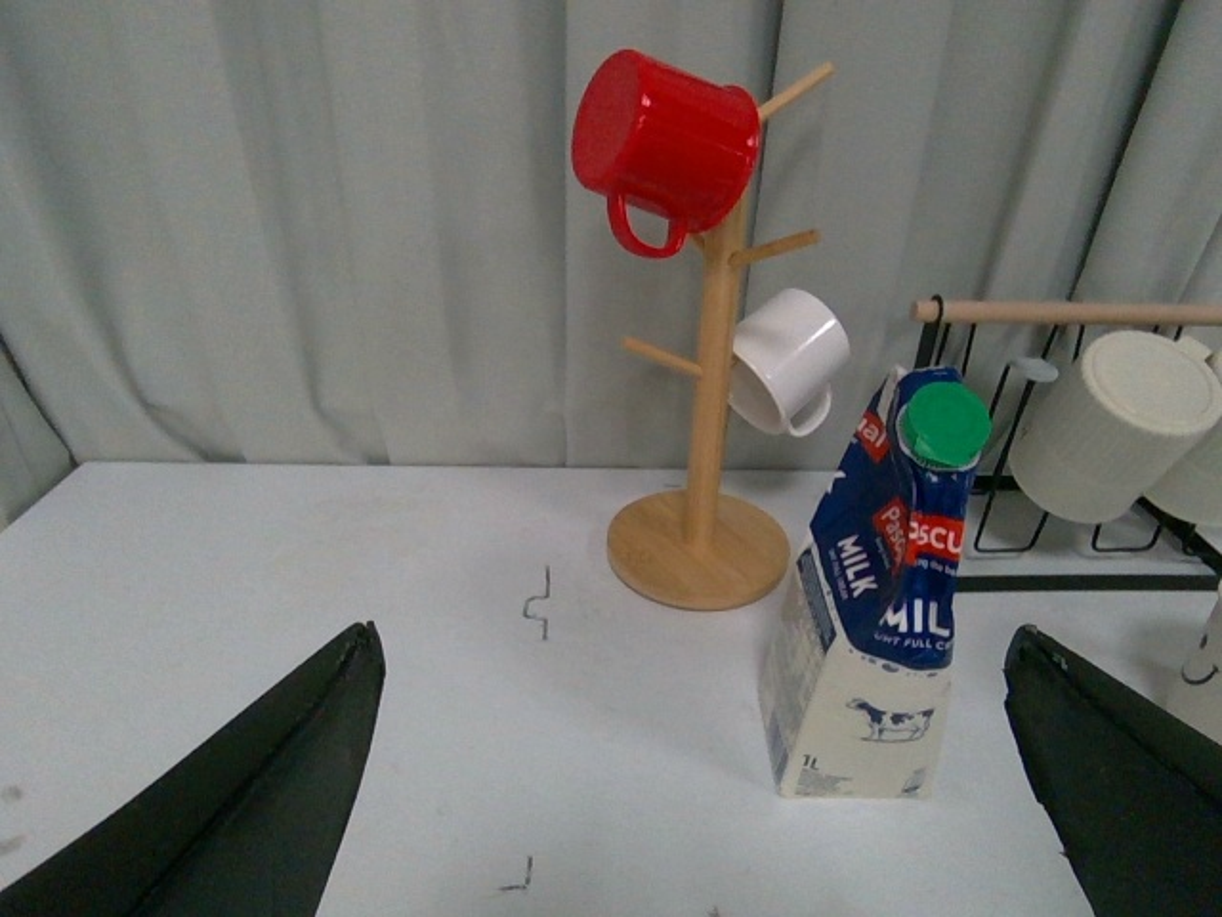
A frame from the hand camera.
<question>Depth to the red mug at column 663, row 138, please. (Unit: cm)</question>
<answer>34.2cm</answer>
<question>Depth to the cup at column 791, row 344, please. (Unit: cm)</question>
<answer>45.8cm</answer>
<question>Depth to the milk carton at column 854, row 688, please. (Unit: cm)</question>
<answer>31.5cm</answer>
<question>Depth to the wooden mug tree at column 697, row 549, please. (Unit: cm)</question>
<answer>51.7cm</answer>
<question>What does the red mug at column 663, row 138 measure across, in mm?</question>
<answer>91mm</answer>
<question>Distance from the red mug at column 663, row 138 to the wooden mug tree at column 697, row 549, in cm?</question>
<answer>27.0cm</answer>
